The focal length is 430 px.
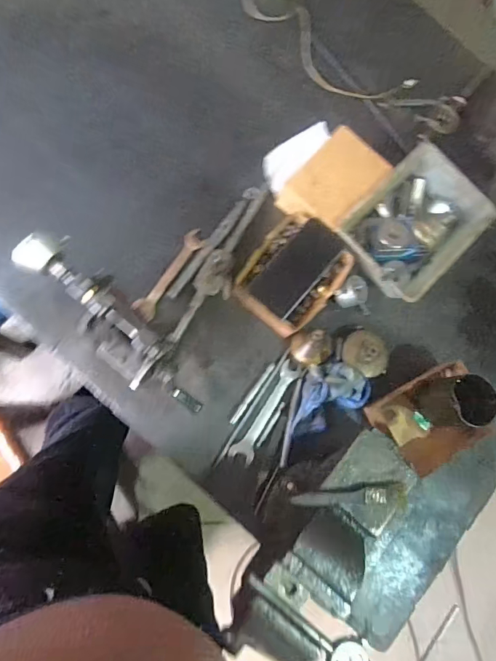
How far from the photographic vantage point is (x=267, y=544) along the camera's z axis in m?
0.629

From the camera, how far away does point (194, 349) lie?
2.244 feet

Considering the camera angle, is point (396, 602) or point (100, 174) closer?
point (396, 602)

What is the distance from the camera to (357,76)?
2.662 ft

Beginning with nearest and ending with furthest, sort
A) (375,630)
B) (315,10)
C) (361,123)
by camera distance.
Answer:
(375,630) < (315,10) < (361,123)

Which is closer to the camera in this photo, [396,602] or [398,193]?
[396,602]

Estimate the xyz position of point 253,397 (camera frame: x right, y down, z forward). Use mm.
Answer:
(8, 106, 677)

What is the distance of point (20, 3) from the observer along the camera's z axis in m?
0.695

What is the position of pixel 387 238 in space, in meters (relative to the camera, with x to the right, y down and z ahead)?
(0.236, -0.156, 0.726)

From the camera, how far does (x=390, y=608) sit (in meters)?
0.660

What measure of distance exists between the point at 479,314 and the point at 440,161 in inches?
10.96

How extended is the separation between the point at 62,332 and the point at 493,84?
0.933 metres

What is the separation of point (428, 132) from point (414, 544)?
2.455 ft

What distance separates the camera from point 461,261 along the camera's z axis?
761 millimetres

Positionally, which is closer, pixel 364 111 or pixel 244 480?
pixel 244 480

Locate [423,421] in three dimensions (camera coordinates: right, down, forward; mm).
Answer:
(293, 151, 718)

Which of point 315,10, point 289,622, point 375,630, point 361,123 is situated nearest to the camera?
point 289,622

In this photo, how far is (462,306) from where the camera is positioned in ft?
2.517

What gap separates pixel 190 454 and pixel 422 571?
1.343ft

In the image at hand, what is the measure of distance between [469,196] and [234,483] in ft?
2.072

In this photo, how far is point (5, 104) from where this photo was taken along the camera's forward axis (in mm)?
793

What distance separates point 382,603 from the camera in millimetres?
661

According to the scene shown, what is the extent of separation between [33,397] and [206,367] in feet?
2.560
